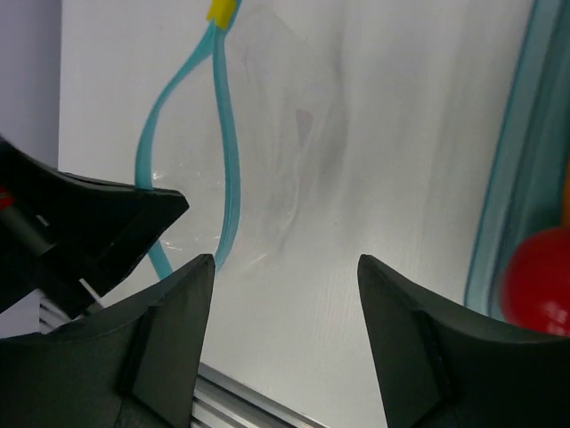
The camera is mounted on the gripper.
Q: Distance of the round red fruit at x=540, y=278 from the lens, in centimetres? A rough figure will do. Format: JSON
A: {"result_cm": 19}
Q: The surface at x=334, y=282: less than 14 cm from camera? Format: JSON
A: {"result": false}
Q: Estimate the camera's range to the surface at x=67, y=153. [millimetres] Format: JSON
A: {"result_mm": 582}
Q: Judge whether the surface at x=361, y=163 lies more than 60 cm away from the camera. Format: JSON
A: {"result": false}
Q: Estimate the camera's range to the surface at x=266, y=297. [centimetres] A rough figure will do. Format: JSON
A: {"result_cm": 39}
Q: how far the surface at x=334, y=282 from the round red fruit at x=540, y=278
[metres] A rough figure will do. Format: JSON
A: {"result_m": 0.19}
